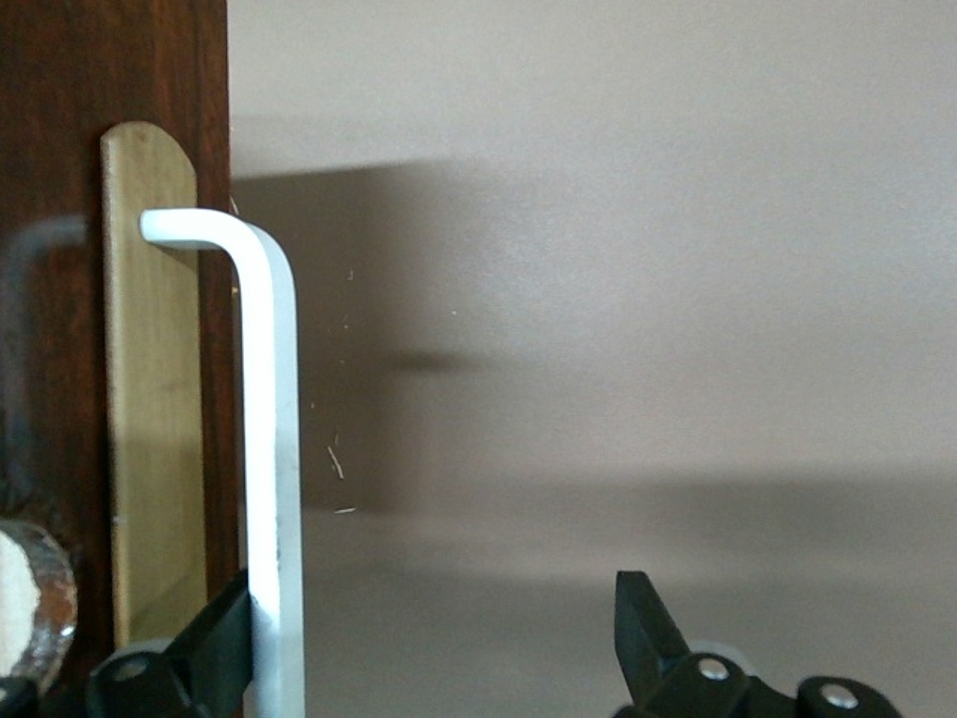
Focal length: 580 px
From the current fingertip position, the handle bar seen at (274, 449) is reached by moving 3.5 cm left, 4.7 cm up and 3.4 cm back.
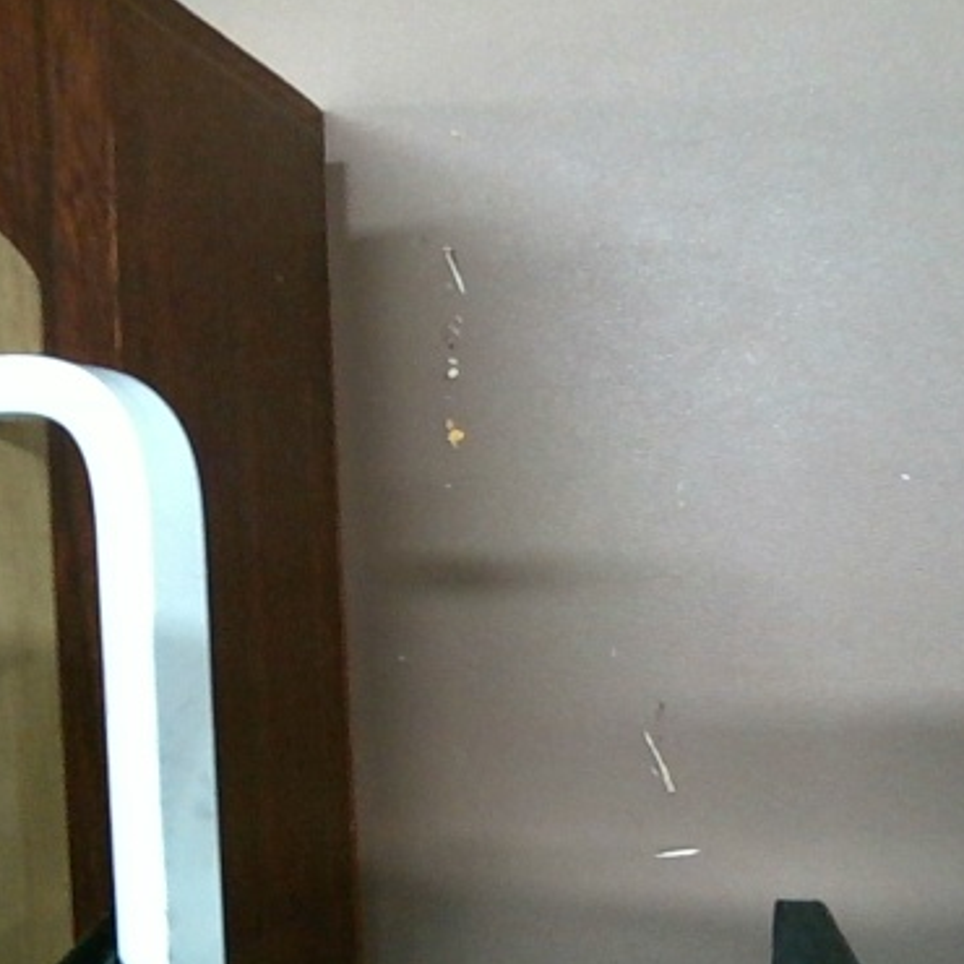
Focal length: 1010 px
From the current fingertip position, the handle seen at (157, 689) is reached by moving 3.6 cm left, 4.8 cm up and 3.8 cm back.
